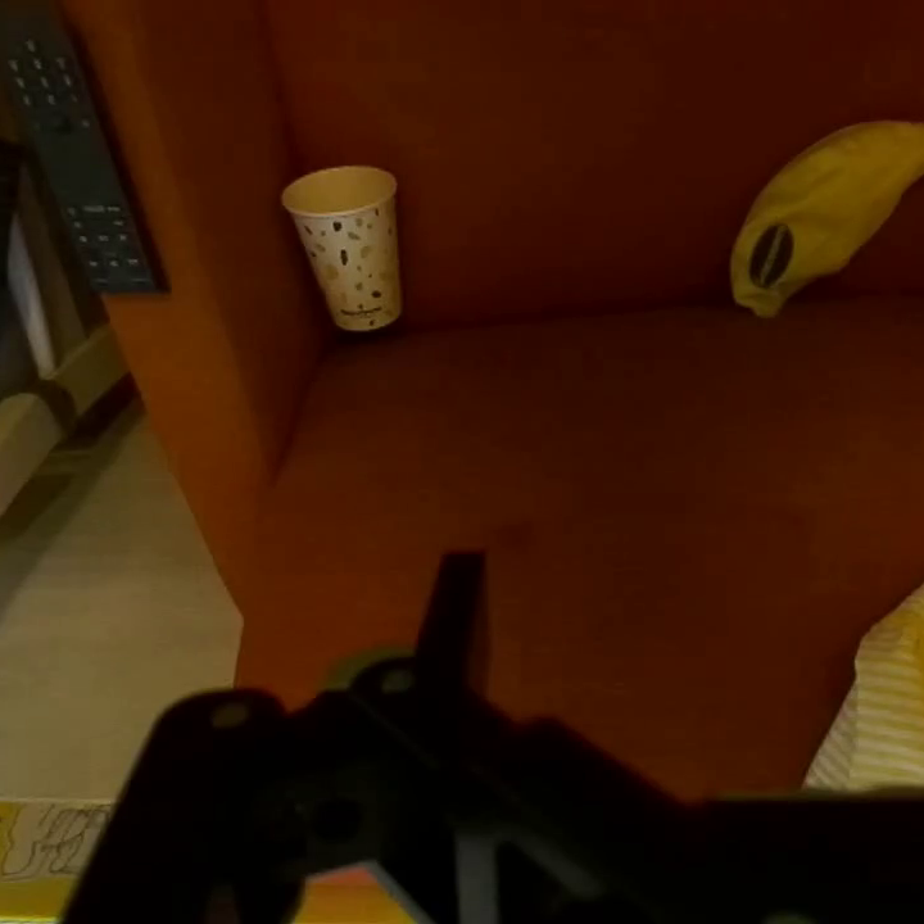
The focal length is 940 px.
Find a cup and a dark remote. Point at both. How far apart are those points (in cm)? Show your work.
Cup: pixel (357, 263), depth ≈ 74.0 cm
Dark remote: pixel (76, 154), depth ≈ 55.1 cm
Difference in the image plane ≈ 12.4 cm
Depth difference = 74.0 - 55.1 = 18.9 cm
Total distance = √(difference in the image plane² + depth difference²) = √(12.4² + 18.9²) = 22.6 cm
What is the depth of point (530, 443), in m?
0.72
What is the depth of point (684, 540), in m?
0.64
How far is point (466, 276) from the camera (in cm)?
81.9
